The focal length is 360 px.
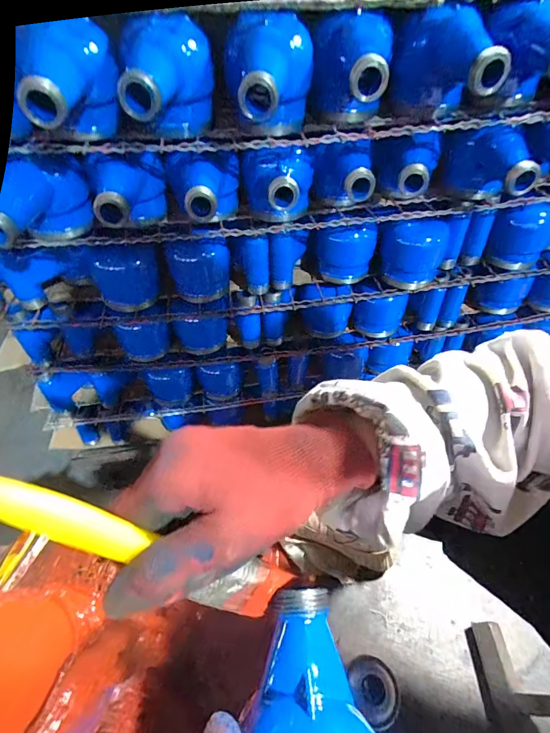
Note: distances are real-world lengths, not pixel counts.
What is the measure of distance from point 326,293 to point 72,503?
1.571 ft

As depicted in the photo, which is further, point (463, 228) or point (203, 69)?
point (463, 228)

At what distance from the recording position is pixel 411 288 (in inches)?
20.55

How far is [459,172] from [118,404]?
2.068ft

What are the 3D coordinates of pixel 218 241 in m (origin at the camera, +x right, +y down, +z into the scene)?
(-0.073, -0.163, 0.473)

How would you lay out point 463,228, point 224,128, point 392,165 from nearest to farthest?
1. point 224,128
2. point 392,165
3. point 463,228

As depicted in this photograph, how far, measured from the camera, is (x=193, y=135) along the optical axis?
0.36 meters

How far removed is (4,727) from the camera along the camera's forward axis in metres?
0.33

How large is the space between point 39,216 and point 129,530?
0.37 meters

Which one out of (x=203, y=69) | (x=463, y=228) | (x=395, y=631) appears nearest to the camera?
(x=203, y=69)

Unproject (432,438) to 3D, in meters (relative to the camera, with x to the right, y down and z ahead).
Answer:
(0.096, 0.044, 0.220)

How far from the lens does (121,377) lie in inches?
23.25

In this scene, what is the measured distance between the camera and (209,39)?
1.073 feet

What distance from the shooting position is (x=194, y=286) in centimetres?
50.1

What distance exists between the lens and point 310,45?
12.89 inches

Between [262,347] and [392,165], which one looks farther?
[262,347]

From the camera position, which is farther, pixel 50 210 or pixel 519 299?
pixel 519 299

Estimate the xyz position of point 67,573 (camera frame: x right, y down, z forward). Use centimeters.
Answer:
(-28.7, 28.7, 50.1)

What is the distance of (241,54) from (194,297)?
0.28 m

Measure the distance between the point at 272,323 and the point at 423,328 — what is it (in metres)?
0.26

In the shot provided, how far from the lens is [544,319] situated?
0.63m

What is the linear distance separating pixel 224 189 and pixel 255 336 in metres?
0.23

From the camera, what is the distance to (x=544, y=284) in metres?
0.61
